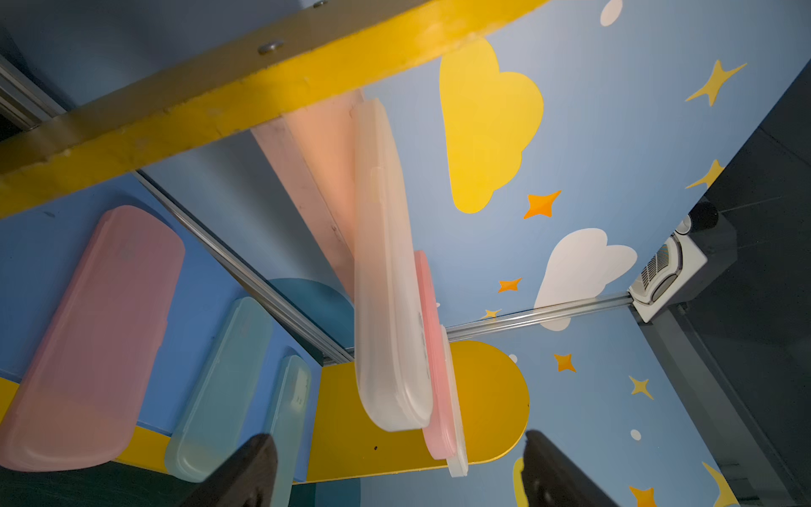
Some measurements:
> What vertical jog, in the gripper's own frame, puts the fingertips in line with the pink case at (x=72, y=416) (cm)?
The TCP, moving up or down in the gripper's frame to center on the pink case at (x=72, y=416), needs to go 9.2 centimetres down.
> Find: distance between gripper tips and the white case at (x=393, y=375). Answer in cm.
The white case at (x=393, y=375) sits 2.3 centimetres from the gripper's fingertips.
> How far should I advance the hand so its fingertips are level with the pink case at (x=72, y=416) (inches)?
To be level with the pink case at (x=72, y=416), the gripper must still advance 3.2 inches.
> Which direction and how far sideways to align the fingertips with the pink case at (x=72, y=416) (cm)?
The left-right offset of the pink case at (x=72, y=416) with respect to the end effector is 24.3 centimetres left.
